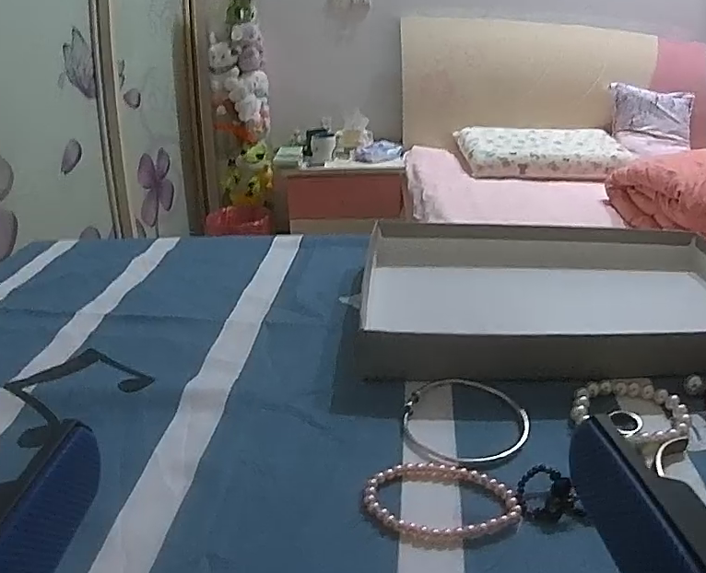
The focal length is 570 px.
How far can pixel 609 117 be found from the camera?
2230 mm

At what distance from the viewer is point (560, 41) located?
2131 mm

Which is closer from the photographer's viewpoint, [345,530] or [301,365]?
[345,530]

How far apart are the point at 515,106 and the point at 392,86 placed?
531 millimetres

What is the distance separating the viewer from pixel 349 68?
2265 millimetres

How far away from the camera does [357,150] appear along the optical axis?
2.203 meters

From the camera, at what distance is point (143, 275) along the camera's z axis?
1.631 feet

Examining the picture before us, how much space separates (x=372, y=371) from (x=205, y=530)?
0.474ft

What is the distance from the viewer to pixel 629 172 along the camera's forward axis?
1533 mm

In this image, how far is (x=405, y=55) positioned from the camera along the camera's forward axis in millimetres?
2185

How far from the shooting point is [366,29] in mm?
2196

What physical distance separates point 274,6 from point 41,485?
241.9 centimetres

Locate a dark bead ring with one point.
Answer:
(548,489)

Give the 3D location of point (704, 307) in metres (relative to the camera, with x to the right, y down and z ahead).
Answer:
(0.297, 0.020, 0.413)

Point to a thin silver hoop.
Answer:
(465, 434)

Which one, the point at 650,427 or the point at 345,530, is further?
the point at 650,427

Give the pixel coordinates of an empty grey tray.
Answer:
(571, 354)

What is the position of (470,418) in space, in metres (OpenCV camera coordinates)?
(0.066, 0.074, 0.307)

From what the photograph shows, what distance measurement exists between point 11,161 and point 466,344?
112.9cm

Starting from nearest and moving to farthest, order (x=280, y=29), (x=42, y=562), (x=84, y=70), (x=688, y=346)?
(x=42, y=562)
(x=688, y=346)
(x=84, y=70)
(x=280, y=29)
